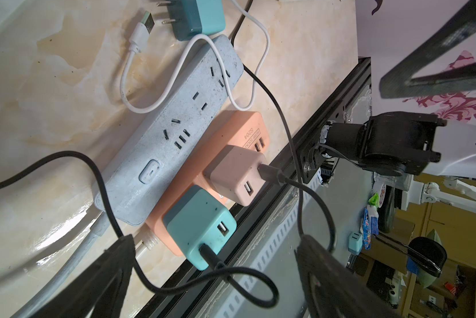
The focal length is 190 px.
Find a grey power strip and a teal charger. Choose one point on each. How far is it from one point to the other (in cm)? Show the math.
Grey power strip: at (141, 171), depth ≈ 14.7 cm
Teal charger: at (198, 221), depth ≈ 13.7 cm
Gap in the image plane ≈ 5.5 cm
Depth gap = 14.7 - 13.7 = 1.0 cm
Distance = √(gap in the image plane² + depth gap²) = √(5.5² + 1.0²) = 5.6 cm
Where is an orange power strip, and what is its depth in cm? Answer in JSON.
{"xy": [244, 131], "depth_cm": 21.0}
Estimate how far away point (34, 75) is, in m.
0.124
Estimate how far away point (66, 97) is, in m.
0.136
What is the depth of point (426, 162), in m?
0.252
